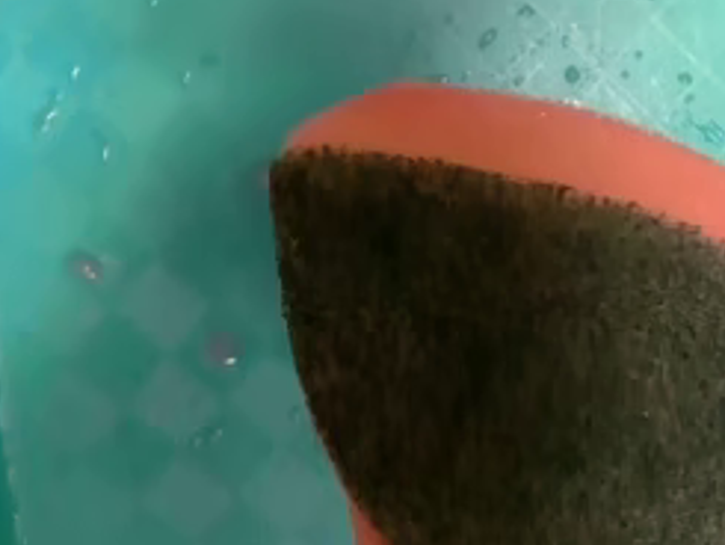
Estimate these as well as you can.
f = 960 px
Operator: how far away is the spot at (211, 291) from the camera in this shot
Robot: 17.5 cm
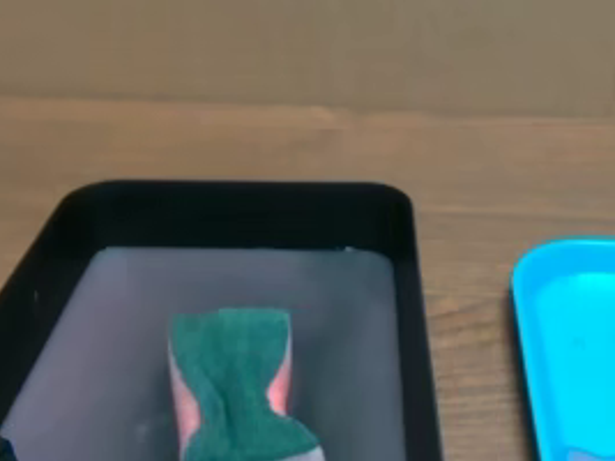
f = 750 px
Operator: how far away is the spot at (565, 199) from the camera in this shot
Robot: 47.9 cm
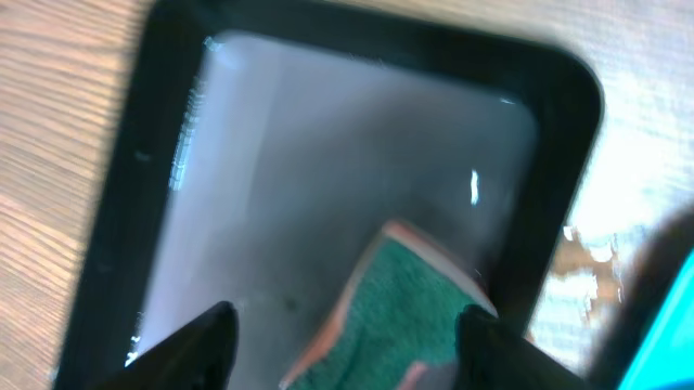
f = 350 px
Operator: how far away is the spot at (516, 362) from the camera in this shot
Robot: 6.5 cm
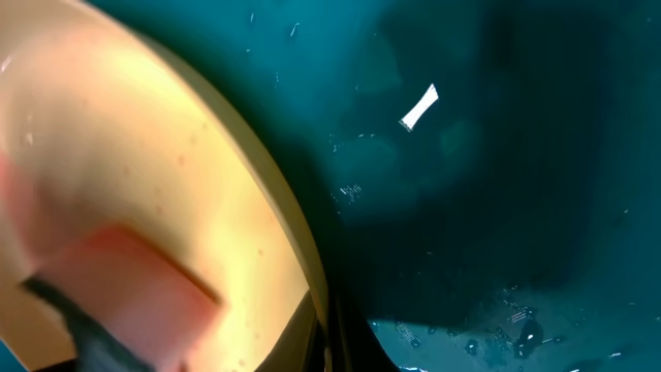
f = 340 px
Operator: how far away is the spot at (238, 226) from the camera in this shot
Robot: 10.1 cm
